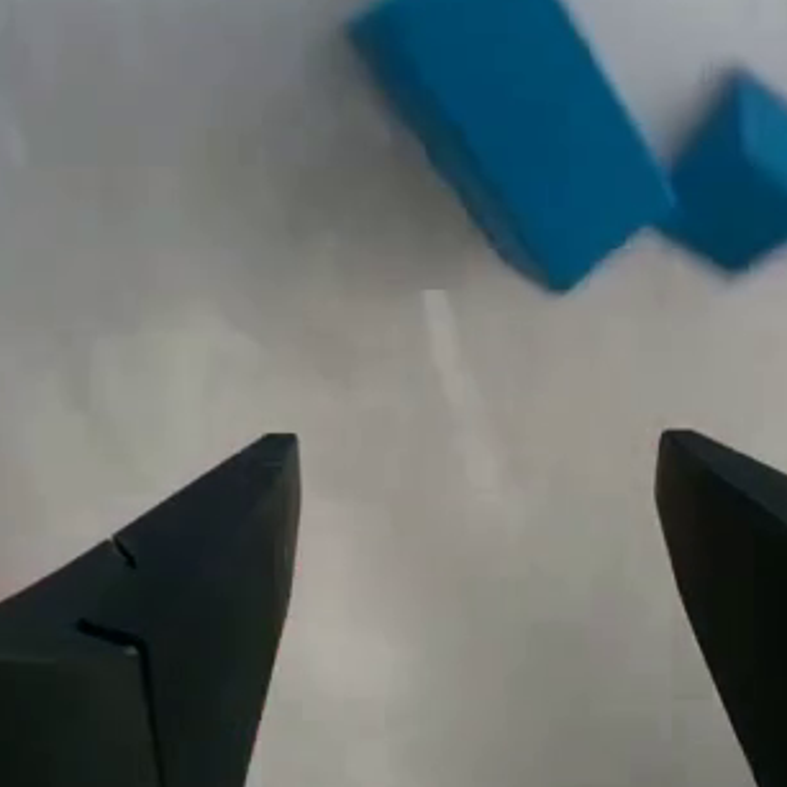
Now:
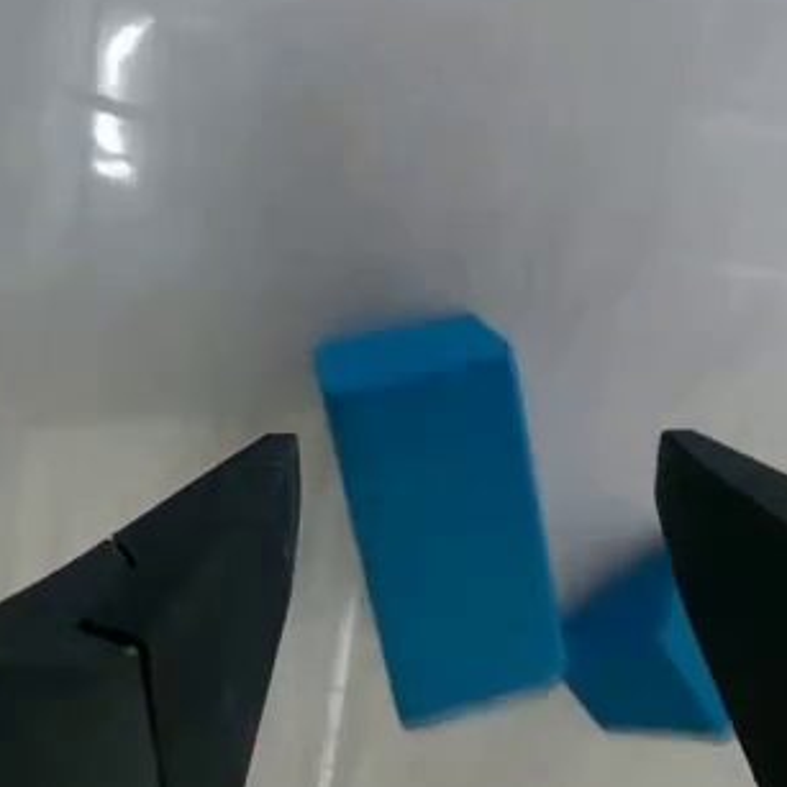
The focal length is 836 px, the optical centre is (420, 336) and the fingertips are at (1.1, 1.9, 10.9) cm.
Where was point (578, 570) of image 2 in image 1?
[663, 121]
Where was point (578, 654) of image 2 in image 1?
[683, 200]
